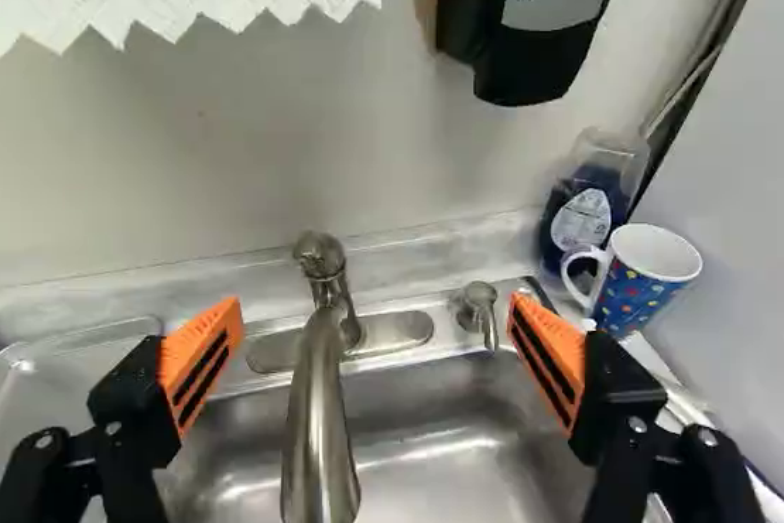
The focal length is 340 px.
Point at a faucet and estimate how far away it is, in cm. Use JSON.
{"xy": [319, 481], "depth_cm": 20.1}
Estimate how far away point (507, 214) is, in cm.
51.3
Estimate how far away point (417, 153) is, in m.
0.42
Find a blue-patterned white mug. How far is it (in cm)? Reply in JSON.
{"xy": [649, 262], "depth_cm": 37.4}
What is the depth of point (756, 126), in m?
0.30
